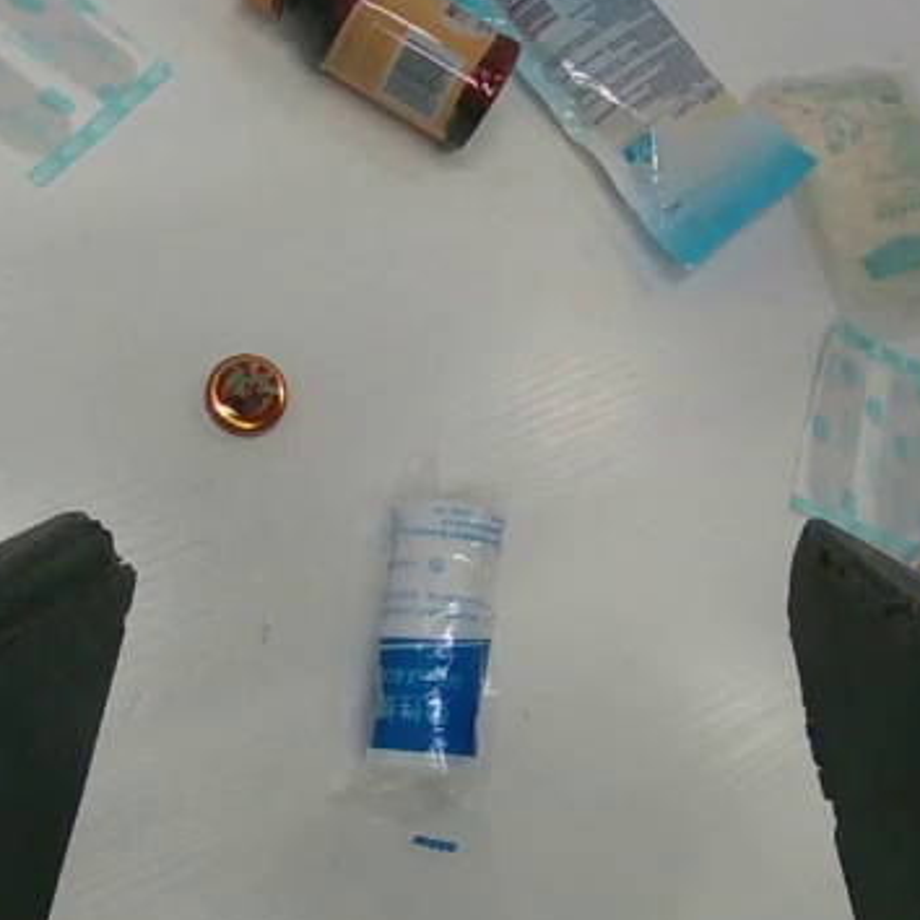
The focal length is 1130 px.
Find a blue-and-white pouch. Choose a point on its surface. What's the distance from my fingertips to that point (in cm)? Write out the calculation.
Where the fingertips would meet: at (449, 532), depth ≈ 14.9 cm
Blue-and-white pouch: at (430, 664), depth ≈ 33.6 cm
Forward = object depth - fingertip depth = 33.6 - 14.9 = 18.7 cm
Right of the fingertips ≈ -1.2 cm
Down from the fingertips ≈ 6.0 cm
Total distance = √(forward² + right² + down²) = √(18.7² + (-1.2)² + 6.0²) = 19.7 cm
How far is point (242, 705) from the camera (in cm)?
34.1
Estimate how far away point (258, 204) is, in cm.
39.1
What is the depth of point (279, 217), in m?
0.39
